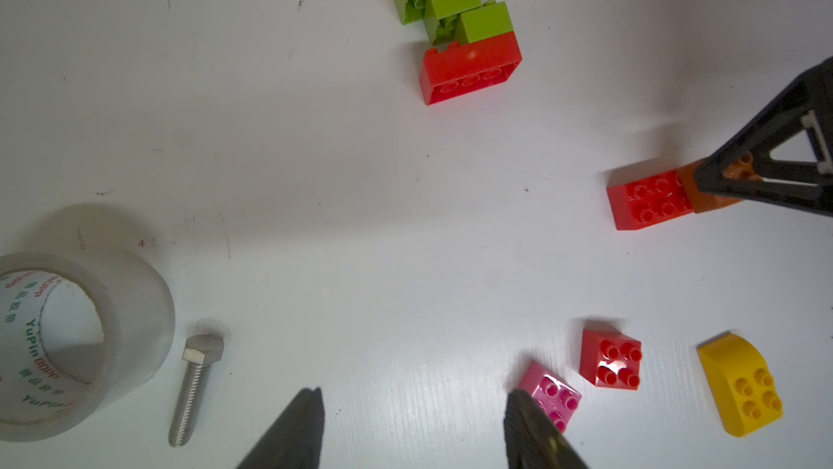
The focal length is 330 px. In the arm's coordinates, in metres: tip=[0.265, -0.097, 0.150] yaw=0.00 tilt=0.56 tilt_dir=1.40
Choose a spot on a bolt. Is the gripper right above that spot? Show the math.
Bolt: at (195, 385)
Going straight down, the gripper lands at: (394, 313)
Error right in the picture ~ -0.129 m
Error up in the picture ~ -0.039 m
Picture right, in the arm's axes = (cos(yaw), sin(yaw)) = (cos(0.00), sin(0.00)) = (1.000, 0.000)
Picture up, in the arm's axes = (-sin(yaw), cos(yaw)) = (0.000, 1.000)
Move = error right * picture right + error up * picture up = -0.129 * (1.000, 0.000) + (-0.039) * (0.000, 1.000) = (-0.129, -0.039) m
Target = tip + move = (0.265, -0.097) + (-0.129, -0.039) = (0.136, -0.136) m
Length of the move = sqrt((-0.129)**2 + (-0.039)**2) = 0.135 m
Lined up (within 0.02 m)? 0.135 >= 0.02, so no
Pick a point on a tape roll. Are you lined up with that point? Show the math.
Tape roll: at (47, 344)
Going straight down, the gripper lands at: (394, 313)
Error right in the picture ~ -0.233 m
Error up in the picture ~ -0.015 m
Picture right, in the arm's axes = (cos(yaw), sin(yaw)) = (cos(0.00), sin(0.00)) = (1.000, 0.000)
Picture up, in the arm's axes = (-sin(yaw), cos(yaw)) = (0.000, 1.000)
Move = error right * picture right + error up * picture up = -0.233 * (1.000, 0.000) + (-0.015) * (0.000, 1.000) = (-0.233, -0.015) m
Target = tip + move = (0.265, -0.097) + (-0.233, -0.015) = (0.032, -0.112) m
Length of the move = sqrt((-0.233)**2 + (-0.015)**2) = 0.233 m
Lined up (within 0.02 m)? 0.233 >= 0.02, so no
